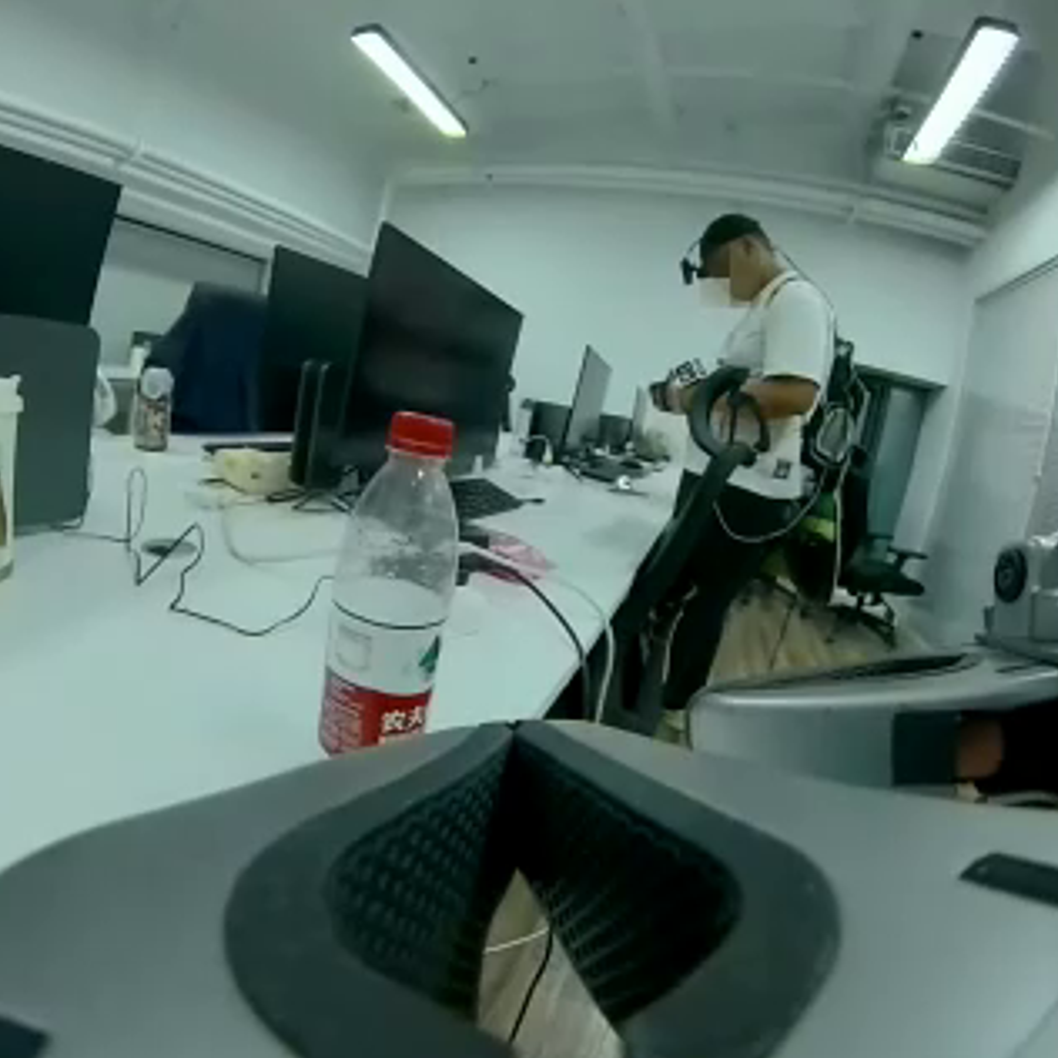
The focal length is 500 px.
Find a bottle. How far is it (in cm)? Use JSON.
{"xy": [383, 607], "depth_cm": 24.3}
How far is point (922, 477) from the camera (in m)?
3.130
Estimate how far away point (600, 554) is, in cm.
93.4
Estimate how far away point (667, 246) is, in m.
3.405
